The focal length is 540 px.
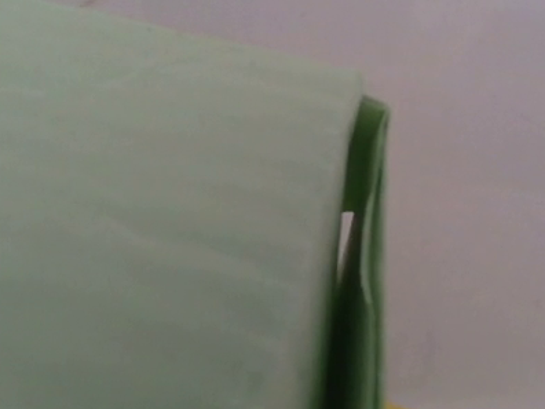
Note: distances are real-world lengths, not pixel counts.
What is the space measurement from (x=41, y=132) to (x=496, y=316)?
12.4 cm

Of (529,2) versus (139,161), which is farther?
(529,2)

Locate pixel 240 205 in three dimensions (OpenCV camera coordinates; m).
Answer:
(-0.007, 0.000, 0.125)

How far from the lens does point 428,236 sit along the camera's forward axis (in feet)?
0.468

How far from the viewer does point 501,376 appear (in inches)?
5.36

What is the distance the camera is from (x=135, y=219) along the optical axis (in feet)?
0.401

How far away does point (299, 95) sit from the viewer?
0.146 metres

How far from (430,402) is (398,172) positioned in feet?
0.200

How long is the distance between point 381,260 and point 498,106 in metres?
0.055

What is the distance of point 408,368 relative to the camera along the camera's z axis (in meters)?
0.137

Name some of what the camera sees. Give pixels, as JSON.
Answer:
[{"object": "box", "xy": [105, 303]}]

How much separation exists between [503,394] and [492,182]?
56 millimetres

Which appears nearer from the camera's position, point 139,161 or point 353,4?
point 139,161

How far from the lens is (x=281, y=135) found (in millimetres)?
137

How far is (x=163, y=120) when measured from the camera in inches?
5.41

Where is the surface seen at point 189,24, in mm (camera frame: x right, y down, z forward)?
(-23, -50, 154)

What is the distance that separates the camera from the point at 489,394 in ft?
0.445
